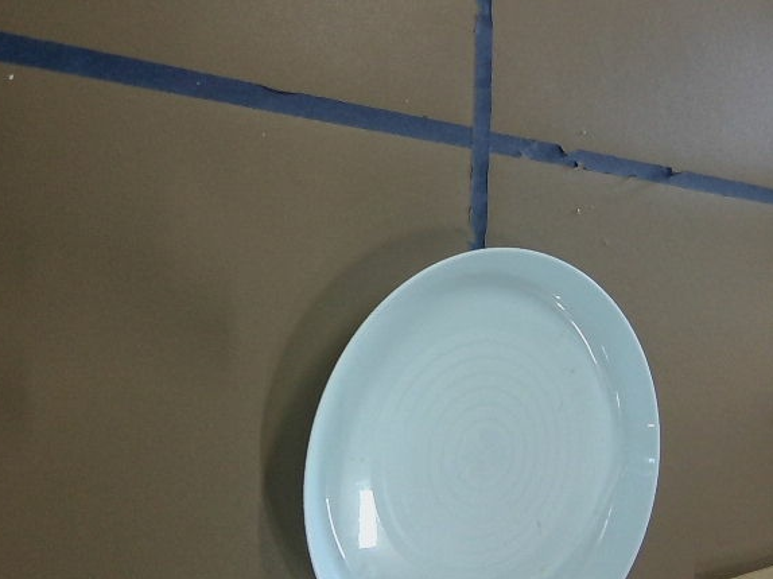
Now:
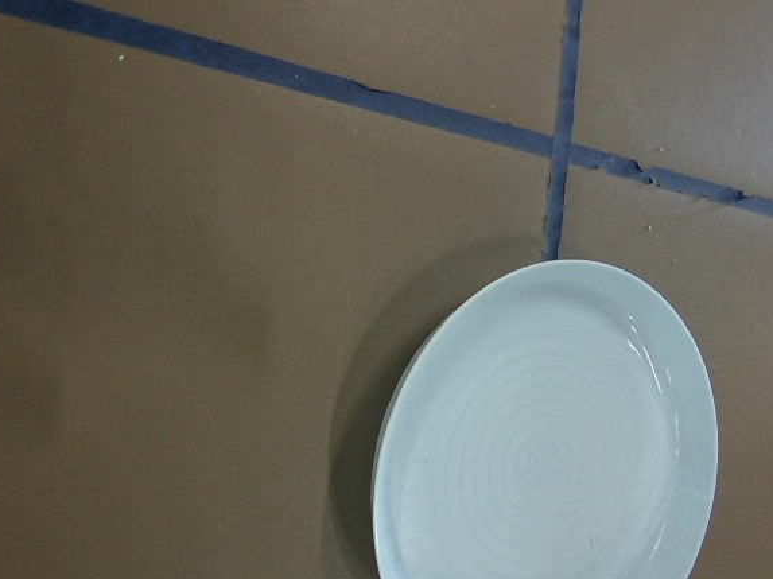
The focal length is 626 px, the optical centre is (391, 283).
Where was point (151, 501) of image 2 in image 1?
[76, 520]
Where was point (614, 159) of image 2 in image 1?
[537, 145]
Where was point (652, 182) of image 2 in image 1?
[577, 165]
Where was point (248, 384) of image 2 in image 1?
[169, 395]
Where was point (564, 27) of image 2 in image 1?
[476, 16]
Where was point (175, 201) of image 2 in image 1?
[79, 217]
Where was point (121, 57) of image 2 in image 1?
[12, 76]
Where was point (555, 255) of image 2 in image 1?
[482, 244]
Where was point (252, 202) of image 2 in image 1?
[160, 213]
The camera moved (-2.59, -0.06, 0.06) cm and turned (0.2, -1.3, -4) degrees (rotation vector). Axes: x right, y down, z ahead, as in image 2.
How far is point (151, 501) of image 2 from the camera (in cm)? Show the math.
Same point in image 1: (76, 520)
Lens distortion: small
Without the rotation = (76, 520) rotated by (-0.2, 1.3, 4) degrees = (78, 498)
Disparity in x = 78 - 151 = -73 px
Pixels from centre = 78 - 391 = -313 px
Depth = (focal length * move right - pixels from centre * move ahead) / disparity = (626 * (-2.59) - (-313) * 0.06) / (-73) = (-1621.34 - (-18.78)) / (-73) = -1602.56 / (-73) = 22.0 cm
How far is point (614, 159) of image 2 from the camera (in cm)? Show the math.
Same point in image 1: (537, 145)
Lens distortion: small
Without the rotation = (537, 145) rotated by (-0.2, 1.3, 4) degrees = (561, 158)
Disparity in x = 561 - 614 = -53 px
Pixels from centre = 561 - 391 = 170 px
Depth = (focal length * move right - pixels from centre * move ahead) / disparity = (626 * (-2.59) - 170 * 0.06) / (-53) = (-1621.34 - 10.2) / (-53) = -1631.54 / (-53) = 30.8 cm
